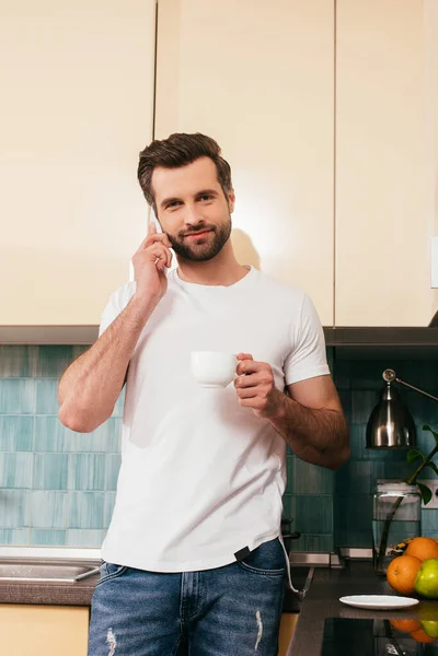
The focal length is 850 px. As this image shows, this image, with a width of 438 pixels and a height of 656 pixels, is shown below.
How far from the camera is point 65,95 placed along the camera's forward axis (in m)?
2.10

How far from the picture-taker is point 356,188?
2.00m

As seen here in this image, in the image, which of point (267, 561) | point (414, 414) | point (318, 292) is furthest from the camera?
point (414, 414)

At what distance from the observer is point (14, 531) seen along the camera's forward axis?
7.86ft

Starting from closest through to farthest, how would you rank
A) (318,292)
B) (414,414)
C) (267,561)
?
1. (267,561)
2. (318,292)
3. (414,414)

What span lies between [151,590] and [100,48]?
133 cm

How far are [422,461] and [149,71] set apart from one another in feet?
4.12

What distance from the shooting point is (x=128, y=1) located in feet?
6.94

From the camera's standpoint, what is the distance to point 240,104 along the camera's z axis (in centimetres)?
206

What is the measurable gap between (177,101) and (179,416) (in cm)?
88

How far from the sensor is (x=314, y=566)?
7.07ft

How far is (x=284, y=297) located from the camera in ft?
5.63

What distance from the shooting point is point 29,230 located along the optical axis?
6.79ft

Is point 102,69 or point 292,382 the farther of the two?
point 102,69

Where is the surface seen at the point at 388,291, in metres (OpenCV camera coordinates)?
(0.39, -0.08, 1.97)

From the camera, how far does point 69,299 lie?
204cm

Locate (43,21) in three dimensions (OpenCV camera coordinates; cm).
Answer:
(-44, -77, 214)

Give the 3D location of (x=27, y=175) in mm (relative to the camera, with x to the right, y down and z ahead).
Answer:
(-466, -373, 2082)

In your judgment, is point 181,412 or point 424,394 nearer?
point 181,412

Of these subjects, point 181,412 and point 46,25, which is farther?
point 46,25

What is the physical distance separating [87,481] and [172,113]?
1039 millimetres

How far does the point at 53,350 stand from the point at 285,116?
951mm

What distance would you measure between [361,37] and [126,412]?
1096 millimetres
